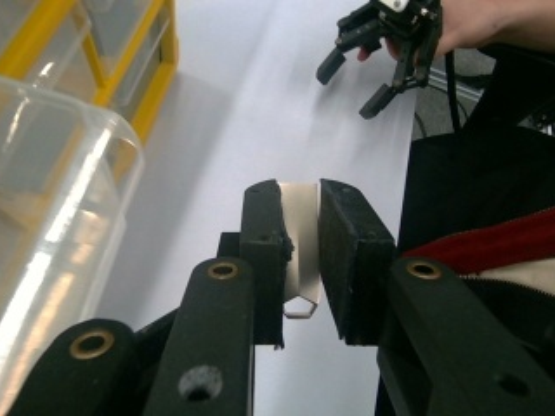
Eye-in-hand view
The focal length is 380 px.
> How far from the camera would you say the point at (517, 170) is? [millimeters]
469 mm
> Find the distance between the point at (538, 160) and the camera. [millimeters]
478 mm
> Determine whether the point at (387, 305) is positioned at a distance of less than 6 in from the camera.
yes
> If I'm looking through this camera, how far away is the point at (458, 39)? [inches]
16.0 in
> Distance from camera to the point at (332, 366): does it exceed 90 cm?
no
